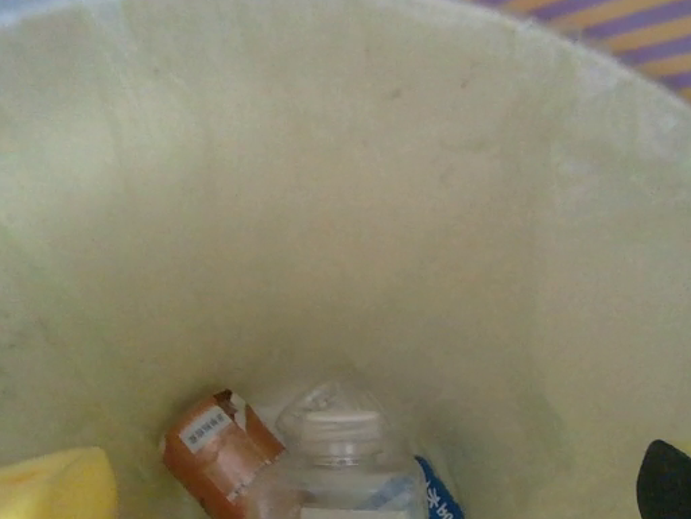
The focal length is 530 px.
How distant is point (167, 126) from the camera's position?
0.530ft

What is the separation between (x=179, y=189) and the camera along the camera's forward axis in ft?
0.597

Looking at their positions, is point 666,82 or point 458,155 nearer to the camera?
point 666,82

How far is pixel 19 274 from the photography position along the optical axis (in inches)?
6.75

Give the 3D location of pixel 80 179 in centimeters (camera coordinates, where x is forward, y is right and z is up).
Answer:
(16.4, -8.0, 2.4)

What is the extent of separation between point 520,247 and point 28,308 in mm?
166

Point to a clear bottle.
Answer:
(334, 487)

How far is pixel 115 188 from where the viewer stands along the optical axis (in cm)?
17.2

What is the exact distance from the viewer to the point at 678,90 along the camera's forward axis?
0.133m

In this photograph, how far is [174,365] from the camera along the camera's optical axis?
0.263m

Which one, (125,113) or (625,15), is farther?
(125,113)

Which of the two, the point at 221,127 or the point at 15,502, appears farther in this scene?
the point at 221,127

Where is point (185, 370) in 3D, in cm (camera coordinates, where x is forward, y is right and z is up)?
(27.0, -8.1, -5.6)

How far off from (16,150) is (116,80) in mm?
33

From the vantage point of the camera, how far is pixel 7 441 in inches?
7.63

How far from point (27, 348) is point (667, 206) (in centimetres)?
20.8

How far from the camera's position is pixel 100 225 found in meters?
0.180

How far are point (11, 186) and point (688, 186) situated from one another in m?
0.183
